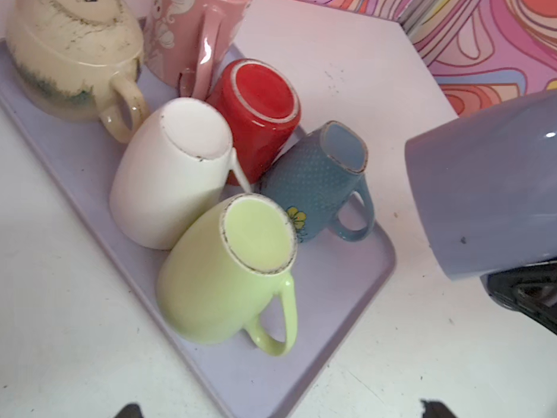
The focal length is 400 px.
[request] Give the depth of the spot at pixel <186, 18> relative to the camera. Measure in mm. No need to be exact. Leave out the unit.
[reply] 366
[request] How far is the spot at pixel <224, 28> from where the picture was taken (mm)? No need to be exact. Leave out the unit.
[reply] 379
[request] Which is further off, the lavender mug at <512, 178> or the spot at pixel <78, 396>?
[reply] spot at pixel <78, 396>
